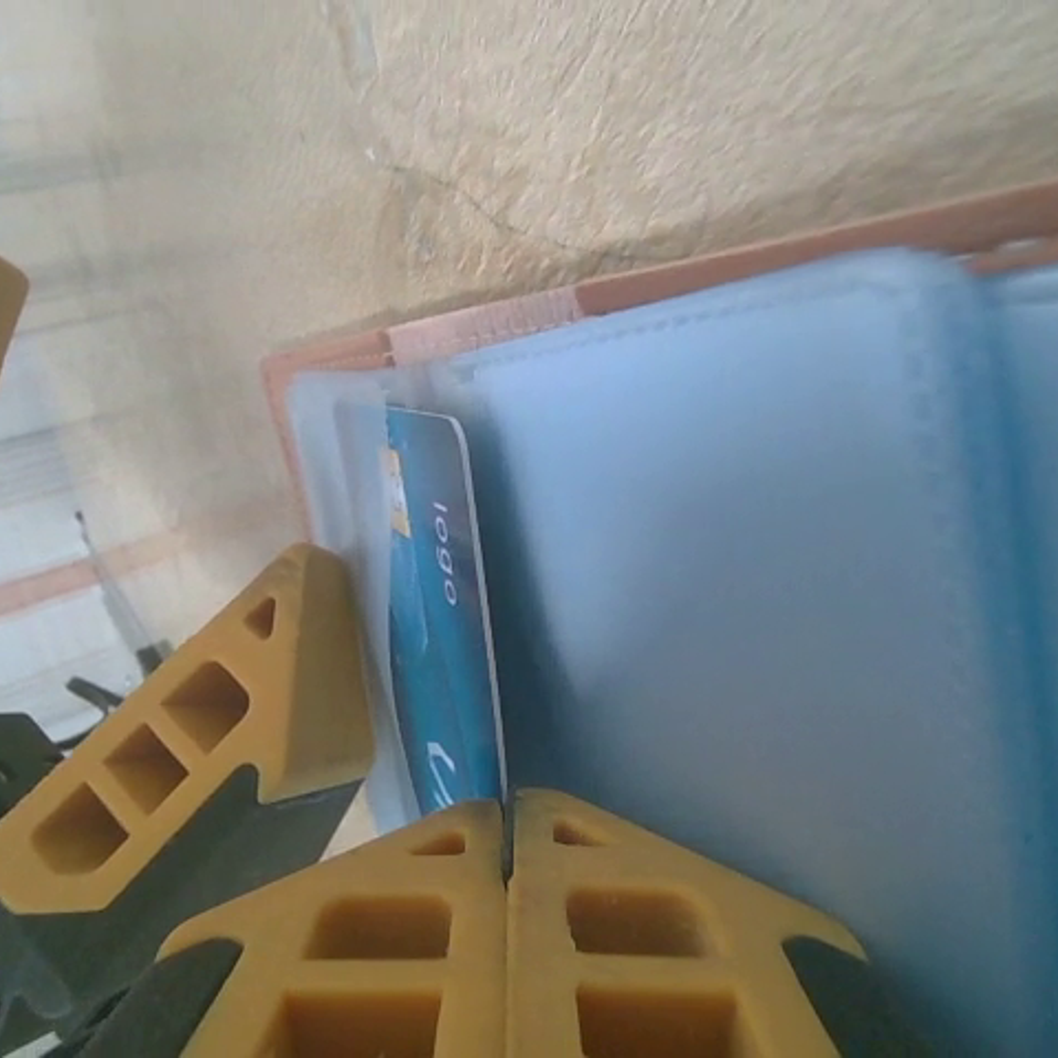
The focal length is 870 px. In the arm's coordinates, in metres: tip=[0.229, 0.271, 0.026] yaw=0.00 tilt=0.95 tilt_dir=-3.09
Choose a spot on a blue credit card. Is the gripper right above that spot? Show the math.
Blue credit card: at (439, 640)
Going straight down, the gripper lands at: (571, 805)
Offset right in the picture ≈ -0.020 m
Offset up in the picture ≈ 0.014 m
Picture right, in the arm's axes = (cos(yaw), sin(yaw)) = (cos(0.00), sin(0.00)) = (1.000, 0.000)
Picture up, in the arm's axes = (-sin(yaw), cos(yaw)) = (0.000, 1.000)
Move = offset right × picture right + offset up × picture up = -0.020 × (1.000, 0.000) + 0.014 × (0.000, 1.000) = (-0.020, 0.014) m
Target = tip + move = (0.229, 0.271) + (-0.020, 0.014) = (0.209, 0.285) m
Distance to move = √((-0.020)² + 0.014²) = 0.024 m
Lined up (within 0.02 m)? 0.024 ≥ 0.02, so no
